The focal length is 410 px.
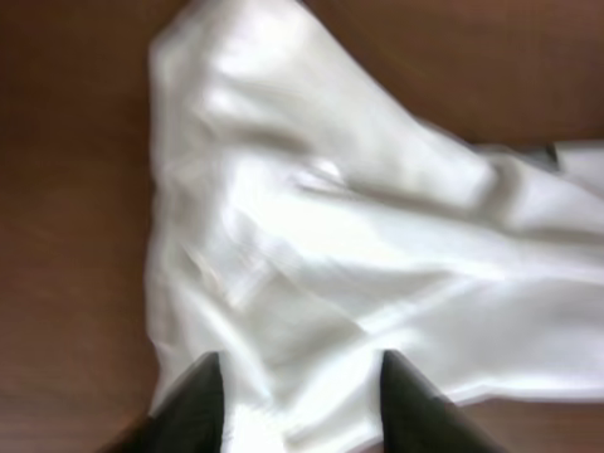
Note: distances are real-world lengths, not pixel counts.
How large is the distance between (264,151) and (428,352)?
0.443 feet

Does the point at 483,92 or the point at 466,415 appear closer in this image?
the point at 466,415

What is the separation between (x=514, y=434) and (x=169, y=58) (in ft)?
0.912

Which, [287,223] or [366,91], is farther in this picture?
[366,91]

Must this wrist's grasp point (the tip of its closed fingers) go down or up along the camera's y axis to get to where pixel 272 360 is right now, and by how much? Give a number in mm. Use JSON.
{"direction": "down", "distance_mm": 30}

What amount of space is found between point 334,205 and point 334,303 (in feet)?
0.162

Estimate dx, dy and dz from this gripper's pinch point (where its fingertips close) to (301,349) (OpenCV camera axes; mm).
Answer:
(0, 26, 104)

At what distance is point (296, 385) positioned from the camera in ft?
0.637

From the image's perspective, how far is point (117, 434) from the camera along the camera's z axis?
7.71 inches

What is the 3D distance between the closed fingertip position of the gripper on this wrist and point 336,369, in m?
0.111

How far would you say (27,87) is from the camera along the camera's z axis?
0.693 feet

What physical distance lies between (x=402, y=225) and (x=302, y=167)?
2.31 inches

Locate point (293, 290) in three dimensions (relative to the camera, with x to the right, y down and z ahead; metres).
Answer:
(-0.004, 0.032, 0.204)

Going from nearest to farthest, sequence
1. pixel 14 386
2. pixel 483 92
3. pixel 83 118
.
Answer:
pixel 14 386, pixel 83 118, pixel 483 92

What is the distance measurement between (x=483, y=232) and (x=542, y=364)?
83 millimetres

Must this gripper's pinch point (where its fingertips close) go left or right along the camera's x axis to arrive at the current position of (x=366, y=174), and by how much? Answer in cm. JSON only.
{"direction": "right", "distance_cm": 3.4}

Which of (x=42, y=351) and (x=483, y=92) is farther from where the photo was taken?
(x=483, y=92)

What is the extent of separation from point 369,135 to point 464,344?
0.406 feet

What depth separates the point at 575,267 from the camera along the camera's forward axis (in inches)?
9.18

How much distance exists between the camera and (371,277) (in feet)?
0.689

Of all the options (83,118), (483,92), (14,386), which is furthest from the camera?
(483,92)

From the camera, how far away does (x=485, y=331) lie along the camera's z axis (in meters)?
0.222

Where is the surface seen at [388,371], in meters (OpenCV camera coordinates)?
(0.018, 0.030, 0.085)

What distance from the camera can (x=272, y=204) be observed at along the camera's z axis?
0.198 m

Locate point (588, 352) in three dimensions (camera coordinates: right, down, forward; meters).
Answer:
(0.165, 0.073, 0.231)

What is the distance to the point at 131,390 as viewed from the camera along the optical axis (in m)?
0.199

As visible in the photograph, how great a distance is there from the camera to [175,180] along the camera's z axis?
0.208 meters
